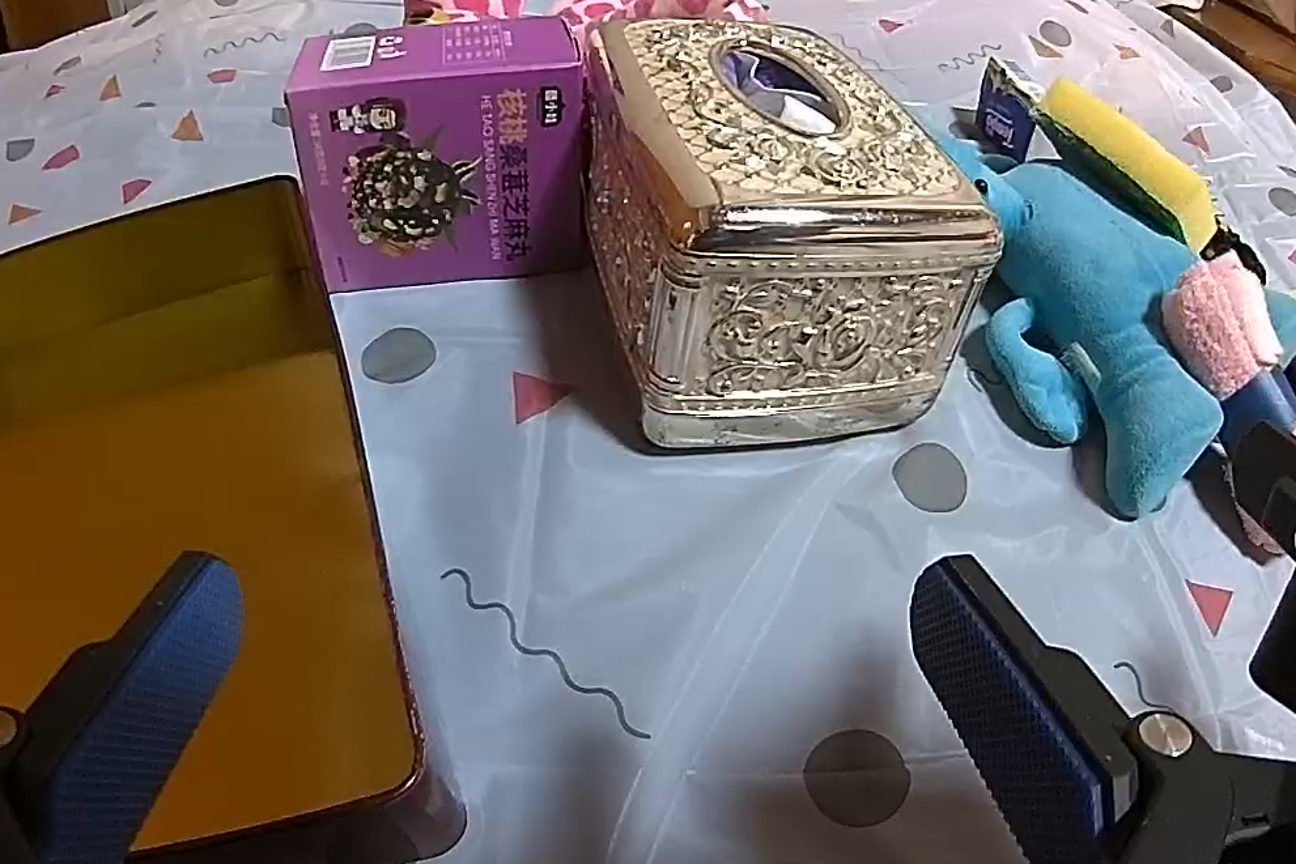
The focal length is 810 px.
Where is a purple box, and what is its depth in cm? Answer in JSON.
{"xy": [440, 137], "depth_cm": 30.7}
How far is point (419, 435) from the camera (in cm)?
28.6
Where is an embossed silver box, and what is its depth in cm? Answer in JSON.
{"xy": [789, 273], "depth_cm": 22.8}
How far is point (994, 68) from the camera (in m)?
0.462
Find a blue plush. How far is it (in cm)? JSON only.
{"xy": [1087, 273], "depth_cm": 29.5}
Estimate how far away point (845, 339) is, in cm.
24.8
